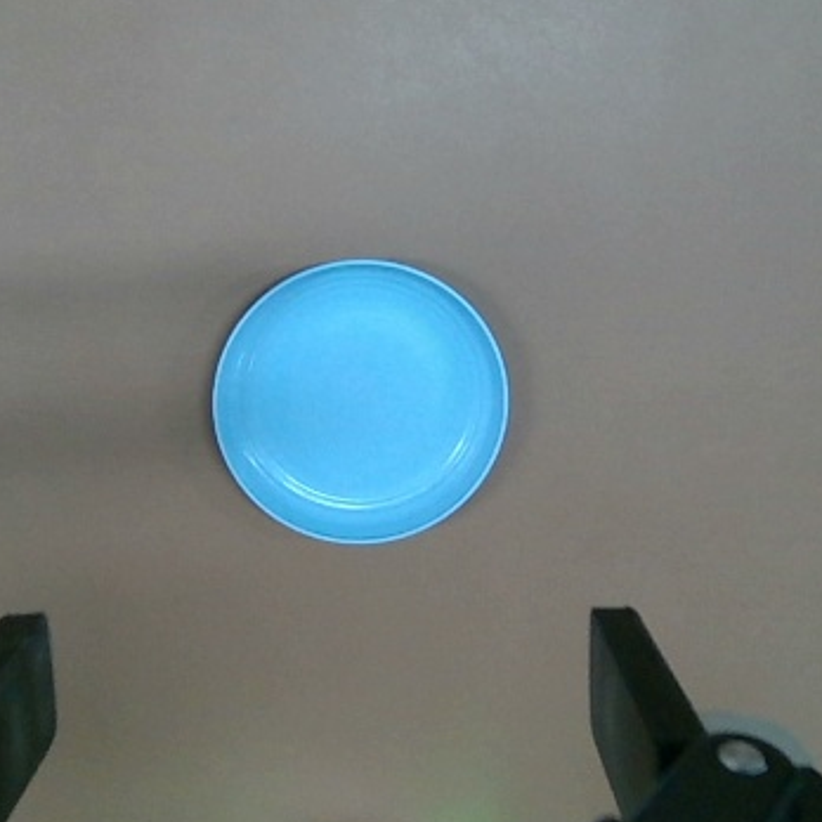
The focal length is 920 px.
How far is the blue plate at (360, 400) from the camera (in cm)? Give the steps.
Physical size ~ 19.8 cm
Edges: (211, 402), (509, 402)
Size in the image = 509 - 211 = 298 px
Depth = focal length * physical size / size in the image = 920 * 19.8 / 298 = 61.1 cm
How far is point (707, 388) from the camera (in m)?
0.639
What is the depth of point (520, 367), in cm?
63.2
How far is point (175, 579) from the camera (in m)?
0.650
